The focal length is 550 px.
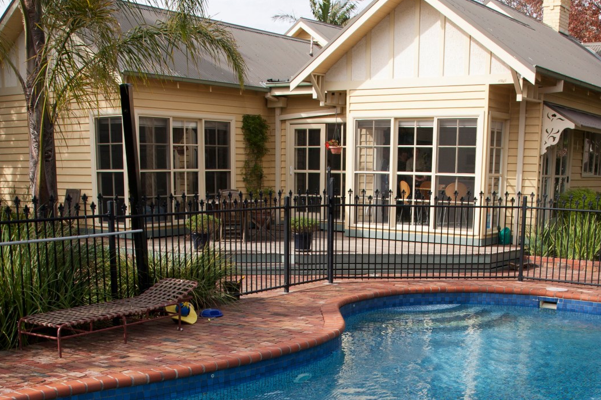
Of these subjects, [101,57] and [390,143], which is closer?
[101,57]

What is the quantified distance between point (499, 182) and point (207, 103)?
6.49 m

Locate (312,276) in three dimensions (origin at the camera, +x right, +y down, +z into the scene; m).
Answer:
(0.20, 1.24, 8.89)

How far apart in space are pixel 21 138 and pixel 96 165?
2.62 metres

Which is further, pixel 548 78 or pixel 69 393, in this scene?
pixel 548 78

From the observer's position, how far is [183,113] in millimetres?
11959

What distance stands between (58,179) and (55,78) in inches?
230

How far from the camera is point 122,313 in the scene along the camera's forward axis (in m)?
5.47

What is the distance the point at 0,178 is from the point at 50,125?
23.6 feet

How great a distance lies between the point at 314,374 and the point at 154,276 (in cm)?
236

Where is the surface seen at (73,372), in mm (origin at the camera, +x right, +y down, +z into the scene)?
(-1963, 1494, 4927)

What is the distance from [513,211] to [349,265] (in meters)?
3.79

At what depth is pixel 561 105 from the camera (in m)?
11.2

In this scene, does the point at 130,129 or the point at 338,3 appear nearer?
the point at 130,129

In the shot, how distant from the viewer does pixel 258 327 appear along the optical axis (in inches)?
248

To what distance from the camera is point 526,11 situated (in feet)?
103

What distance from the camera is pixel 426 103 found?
35.0ft

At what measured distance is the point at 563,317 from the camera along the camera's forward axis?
7.78 meters

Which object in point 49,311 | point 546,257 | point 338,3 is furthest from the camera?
point 338,3

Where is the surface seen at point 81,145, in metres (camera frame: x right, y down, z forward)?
(-4.63, -1.16, 12.04)

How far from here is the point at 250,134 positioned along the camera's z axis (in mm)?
13239

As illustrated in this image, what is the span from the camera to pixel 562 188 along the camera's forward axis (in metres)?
12.2

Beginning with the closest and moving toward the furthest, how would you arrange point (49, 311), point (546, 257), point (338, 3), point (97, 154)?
1. point (49, 311)
2. point (546, 257)
3. point (97, 154)
4. point (338, 3)
